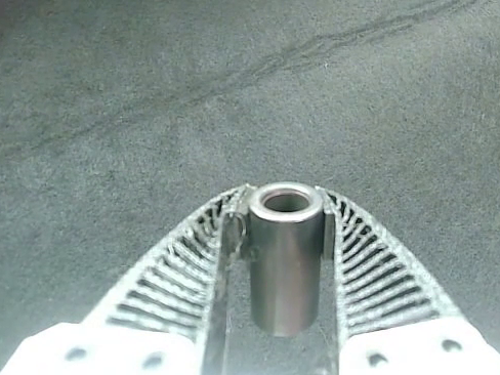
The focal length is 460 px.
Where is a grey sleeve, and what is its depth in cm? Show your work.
Pixel: (285, 269)
Endpoints: (274, 335), (290, 182)
Apparent span = sqrt((290 - 274)^2 + (335 - 182)^2) = 154 px
Real span: about 4.3 cm
Depth = focal length * real span / apparent span = 460 * 4.3 / 154 = 12.8 cm
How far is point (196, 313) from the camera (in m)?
0.085
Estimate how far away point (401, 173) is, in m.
0.257
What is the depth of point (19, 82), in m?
0.255
